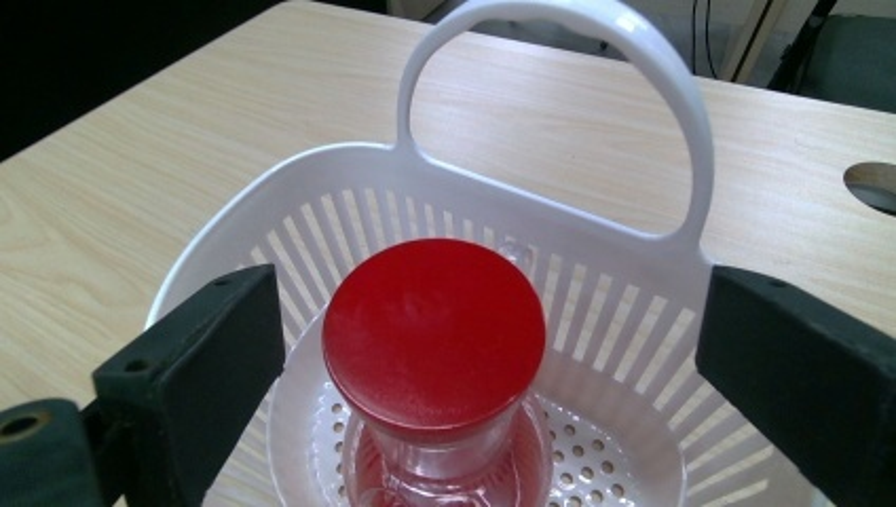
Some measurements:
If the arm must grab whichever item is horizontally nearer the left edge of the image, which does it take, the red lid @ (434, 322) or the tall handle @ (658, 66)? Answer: The red lid
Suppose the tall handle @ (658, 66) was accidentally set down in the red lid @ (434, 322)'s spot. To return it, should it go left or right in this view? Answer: Right
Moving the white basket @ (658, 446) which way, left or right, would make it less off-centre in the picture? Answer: Left
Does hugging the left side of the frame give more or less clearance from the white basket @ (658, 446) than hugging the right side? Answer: More
